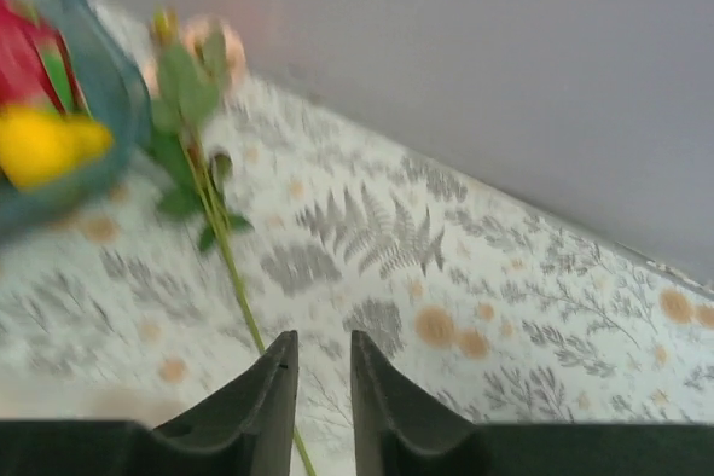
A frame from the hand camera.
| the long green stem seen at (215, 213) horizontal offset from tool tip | 4 inches left |
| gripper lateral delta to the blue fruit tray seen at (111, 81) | 7 inches left |
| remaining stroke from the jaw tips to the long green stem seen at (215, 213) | 10 inches |
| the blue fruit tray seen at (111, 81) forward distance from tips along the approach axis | 12 inches |
